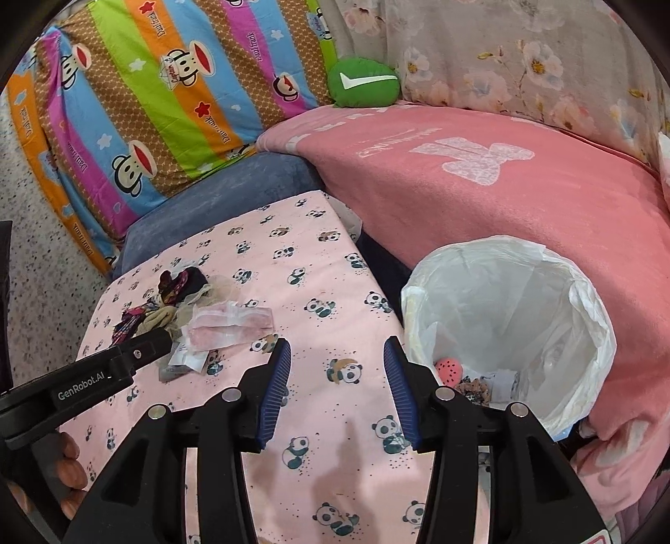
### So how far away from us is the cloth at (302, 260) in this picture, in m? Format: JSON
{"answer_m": 0.382}

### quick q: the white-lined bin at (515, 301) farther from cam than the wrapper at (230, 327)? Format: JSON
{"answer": true}

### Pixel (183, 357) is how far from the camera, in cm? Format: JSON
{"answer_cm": 26.0}

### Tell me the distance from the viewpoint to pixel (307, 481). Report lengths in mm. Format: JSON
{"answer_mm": 173}

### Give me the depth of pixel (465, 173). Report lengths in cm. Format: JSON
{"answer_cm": 38.9}

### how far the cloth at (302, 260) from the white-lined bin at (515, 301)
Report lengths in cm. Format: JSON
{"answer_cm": 33.6}

